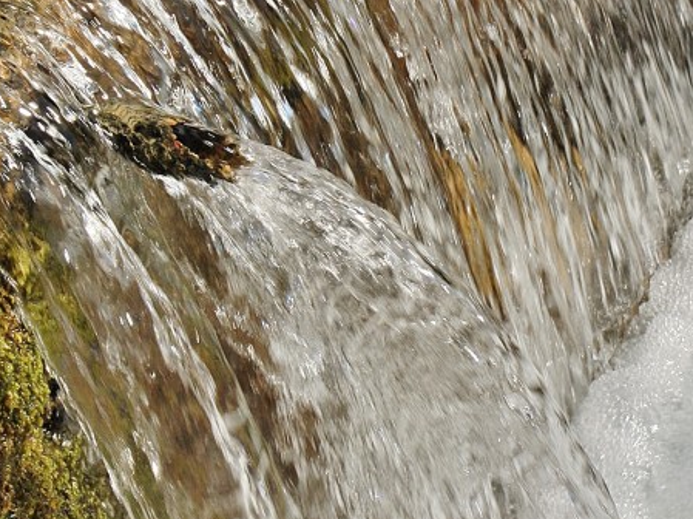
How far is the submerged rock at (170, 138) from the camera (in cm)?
277.7
